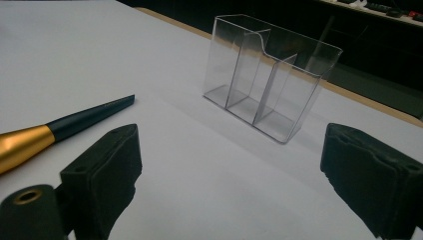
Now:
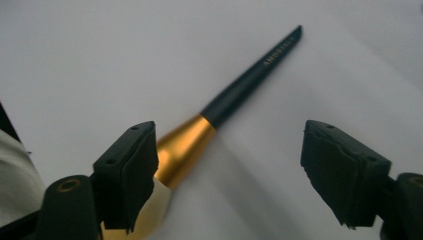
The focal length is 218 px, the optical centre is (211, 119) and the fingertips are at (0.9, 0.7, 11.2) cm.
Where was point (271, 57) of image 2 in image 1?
[111, 104]
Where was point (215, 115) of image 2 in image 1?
[57, 127]
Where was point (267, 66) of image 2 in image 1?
[107, 107]
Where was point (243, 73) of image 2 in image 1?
[89, 110]
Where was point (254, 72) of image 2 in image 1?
[97, 109]
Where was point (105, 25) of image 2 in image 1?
out of view
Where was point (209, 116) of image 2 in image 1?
[51, 126]
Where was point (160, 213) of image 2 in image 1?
out of view
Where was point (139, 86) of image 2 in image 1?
out of view
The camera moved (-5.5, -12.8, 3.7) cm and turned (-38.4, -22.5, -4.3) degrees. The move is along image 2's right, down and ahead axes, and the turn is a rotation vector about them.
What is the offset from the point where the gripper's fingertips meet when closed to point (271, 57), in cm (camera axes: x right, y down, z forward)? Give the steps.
In image 1: (111, 104)
Lens distortion: small
With the camera's turn undone = (111, 104) rotated by (38.4, 22.5, 4.3) degrees = (198, -75)
Shift in y = -75 - 57 = -132 px
Pixels from centre = -75 - 119 = -194 px
Depth = (focal length * move down - pixels from centre * move ahead) / shift = (218 * (-12.8) - (-194) * 3.7) / (-132) = (-2790.4 - (-717.8)) / (-132) = -2072.6 / (-132) = 15.7 cm
Right of the camera = (x - centre x) * depth / focal length = (271 - 211) * 15.7 / 218 = 4.3 cm
Down from the camera = (y - centre y) * depth / focal length = (57 - 119) * 15.7 / 218 = -4.5 cm
From the fingertips = (right, down, depth) - fingertips = (4.3, -4.5, 15.7) - (0.9, 0.7, 11.2) = (3.4, -5.2, 4.5) cm
Would the fingertips close on that exact spot? no
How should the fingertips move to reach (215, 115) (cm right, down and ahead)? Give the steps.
In image 1: (57, 127)
Lens distortion: small
With the camera's turn undone = (57, 127) rotated by (38.4, 22.5, 4.3) degrees = (150, -38)
Shift in y = -38 - 115 = -153 px
Pixels from centre = -38 - 119 = -157 px
Depth = (focal length * move down - pixels from centre * move ahead) / shift = (218 * (-12.8) - (-157) * 3.7) / (-153) = (-2790.4 - (-580.9)) / (-153) = -2209.5 / (-153) = 14.4 cm
Right of the camera = (x - centre x) * depth / focal length = (215 - 211) * 14.4 / 218 = 0.3 cm
Down from the camera = (y - centre y) * depth / focal length = (115 - 119) * 14.4 / 218 = -0.3 cm
From the fingertips = (right, down, depth) - fingertips = (0.3, -0.3, 14.4) - (0.9, 0.7, 11.2) = (-0.6, -1.0, 3.2) cm
Would the fingertips close on that exact spot? no
